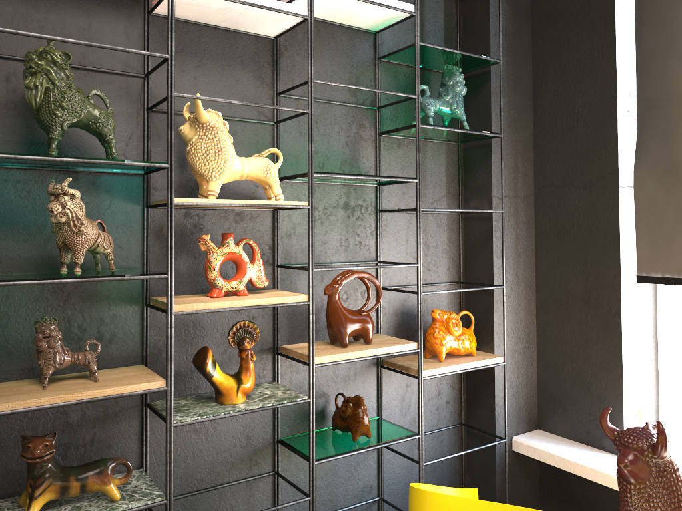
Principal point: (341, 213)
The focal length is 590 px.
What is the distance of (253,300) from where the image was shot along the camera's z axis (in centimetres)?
195

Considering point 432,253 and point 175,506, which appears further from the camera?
point 432,253

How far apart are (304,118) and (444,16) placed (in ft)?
3.17

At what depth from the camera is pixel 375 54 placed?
8.48 ft

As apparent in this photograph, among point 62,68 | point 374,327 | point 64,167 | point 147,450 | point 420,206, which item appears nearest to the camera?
point 62,68

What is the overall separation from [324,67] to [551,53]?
3.75 ft

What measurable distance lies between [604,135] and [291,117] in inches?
54.7

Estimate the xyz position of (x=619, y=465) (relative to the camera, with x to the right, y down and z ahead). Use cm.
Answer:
(82, 75, 174)

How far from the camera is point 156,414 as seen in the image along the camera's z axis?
1.89 metres

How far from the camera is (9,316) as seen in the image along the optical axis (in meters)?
1.79

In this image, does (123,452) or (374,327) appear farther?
(374,327)

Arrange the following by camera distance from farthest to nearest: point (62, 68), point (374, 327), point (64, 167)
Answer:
point (374, 327) → point (64, 167) → point (62, 68)

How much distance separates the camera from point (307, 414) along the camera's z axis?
2347mm

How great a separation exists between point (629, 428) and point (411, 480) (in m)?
1.13

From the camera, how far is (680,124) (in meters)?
2.31

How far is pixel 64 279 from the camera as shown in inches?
64.2

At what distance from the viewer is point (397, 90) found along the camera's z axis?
8.71ft

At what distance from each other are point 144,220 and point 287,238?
0.56 metres

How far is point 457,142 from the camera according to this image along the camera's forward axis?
2.83 meters

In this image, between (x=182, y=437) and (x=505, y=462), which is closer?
(x=182, y=437)

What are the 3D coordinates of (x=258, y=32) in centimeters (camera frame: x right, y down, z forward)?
(-32, -69, 226)

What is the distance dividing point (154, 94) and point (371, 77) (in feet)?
3.15

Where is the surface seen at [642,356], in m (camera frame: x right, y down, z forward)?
(1.32, 0.63, 2.57)
